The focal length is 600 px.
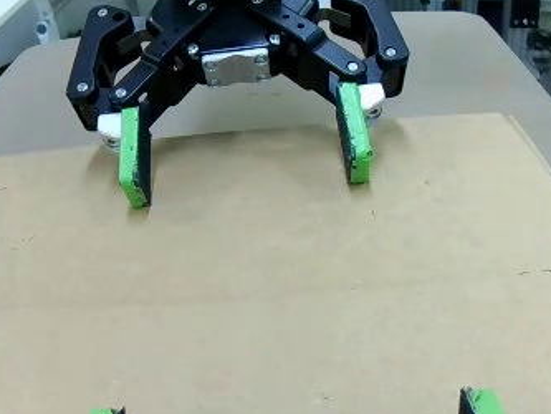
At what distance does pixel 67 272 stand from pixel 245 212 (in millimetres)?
74

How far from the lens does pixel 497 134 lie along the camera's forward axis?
273 mm

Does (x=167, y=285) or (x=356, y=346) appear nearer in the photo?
(x=356, y=346)

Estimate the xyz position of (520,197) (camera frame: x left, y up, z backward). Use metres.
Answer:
(-0.101, 0.004, -0.235)

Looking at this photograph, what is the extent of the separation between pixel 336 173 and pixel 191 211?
0.210 ft

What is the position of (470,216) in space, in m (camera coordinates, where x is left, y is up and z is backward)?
(-0.077, -0.003, -0.227)

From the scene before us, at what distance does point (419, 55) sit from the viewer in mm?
607

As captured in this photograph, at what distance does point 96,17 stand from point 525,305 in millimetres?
224

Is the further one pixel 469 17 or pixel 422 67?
pixel 469 17

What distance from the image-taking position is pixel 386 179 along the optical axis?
0.250 metres

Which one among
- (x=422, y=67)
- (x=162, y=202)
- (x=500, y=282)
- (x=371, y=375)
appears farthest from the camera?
(x=422, y=67)

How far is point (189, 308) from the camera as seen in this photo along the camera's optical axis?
0.196 metres

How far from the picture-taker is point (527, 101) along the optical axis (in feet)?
1.702

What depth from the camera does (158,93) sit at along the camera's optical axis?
0.869 feet

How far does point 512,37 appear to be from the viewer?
1604 millimetres

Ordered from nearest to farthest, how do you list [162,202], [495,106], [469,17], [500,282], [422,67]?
[500,282], [162,202], [495,106], [422,67], [469,17]

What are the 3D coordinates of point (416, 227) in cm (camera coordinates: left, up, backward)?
(-5.3, -0.8, -22.4)

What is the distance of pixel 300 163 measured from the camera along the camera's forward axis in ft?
0.866

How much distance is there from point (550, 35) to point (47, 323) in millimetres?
2943

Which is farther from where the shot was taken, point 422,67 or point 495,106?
point 422,67

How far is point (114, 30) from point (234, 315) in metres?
0.151

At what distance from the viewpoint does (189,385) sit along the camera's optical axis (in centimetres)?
16.8

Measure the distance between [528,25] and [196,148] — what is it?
158.4cm
